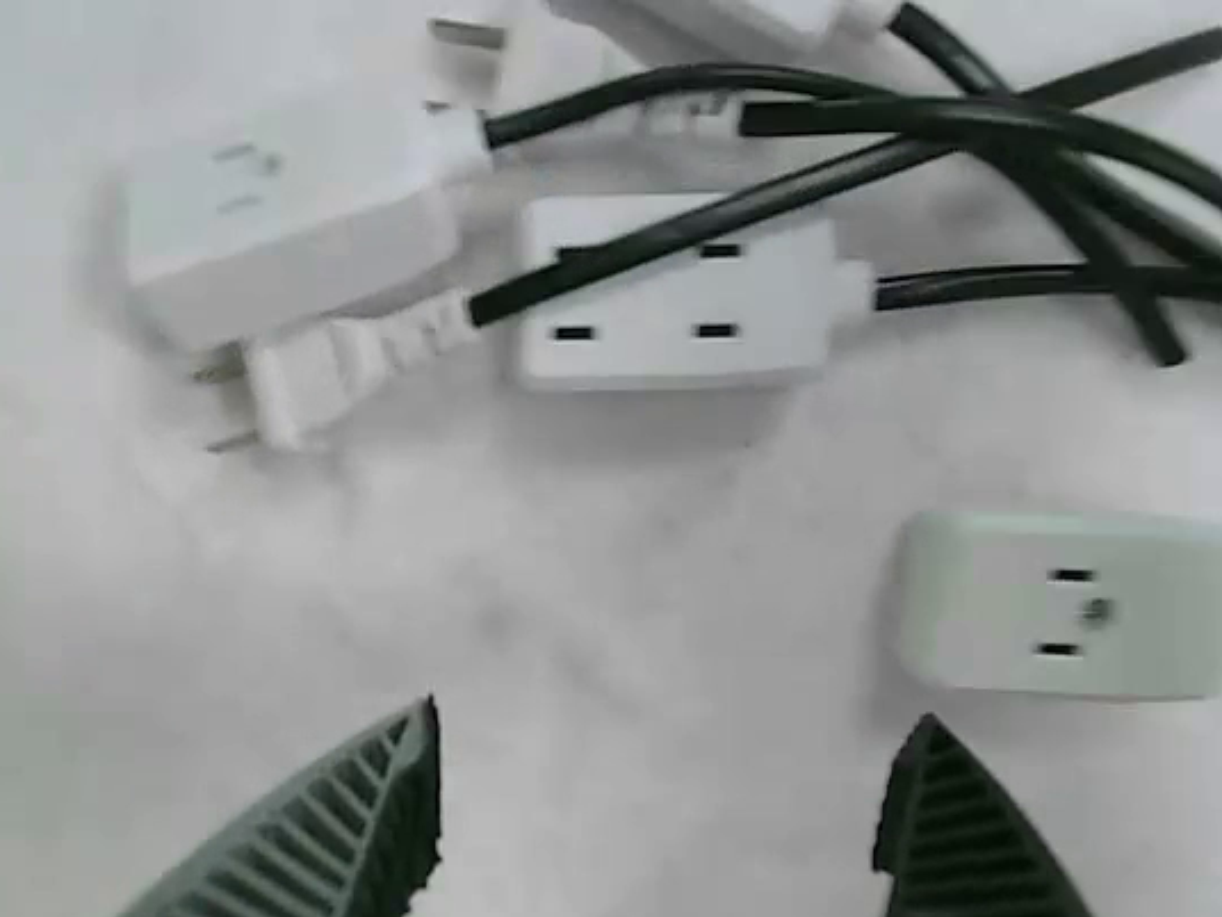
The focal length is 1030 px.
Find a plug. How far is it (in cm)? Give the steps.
Pixel: (1104, 605)
Opposite edges: (1061, 694), (1067, 514)
Size in the image = √((1067 - 1061)² + (694 - 514)²) = 180 px
True size ≈ 3.1 cm
Depth = focal length × true size / size in the image = 1030 × 3.1 / 180 = 17.7 cm
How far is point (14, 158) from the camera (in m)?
0.182
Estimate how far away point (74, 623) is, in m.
0.190
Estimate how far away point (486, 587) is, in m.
0.186
